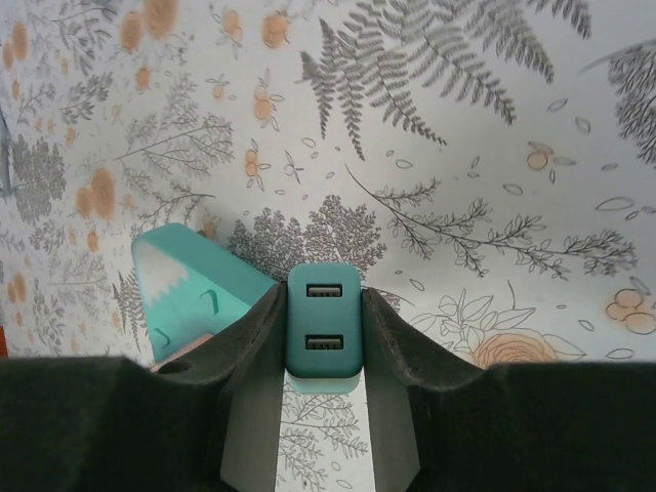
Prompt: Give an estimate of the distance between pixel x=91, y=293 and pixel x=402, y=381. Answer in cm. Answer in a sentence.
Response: From pixel x=91, y=293 to pixel x=402, y=381 it is 43.3 cm.

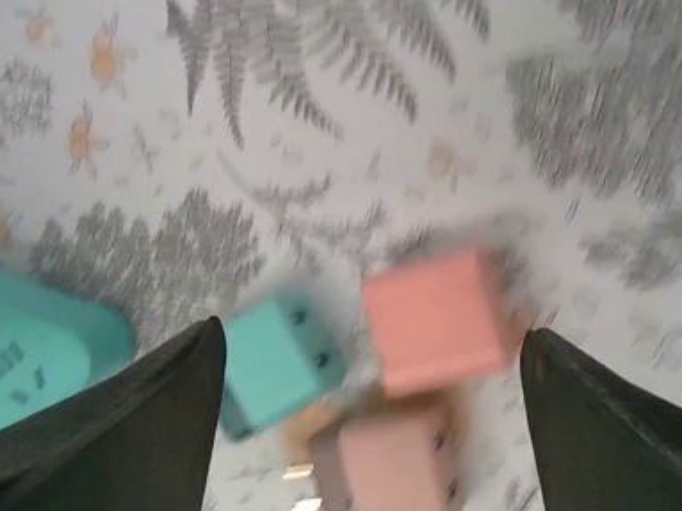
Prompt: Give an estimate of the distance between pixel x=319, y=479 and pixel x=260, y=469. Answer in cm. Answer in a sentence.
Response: From pixel x=319, y=479 to pixel x=260, y=469 it is 4.8 cm.

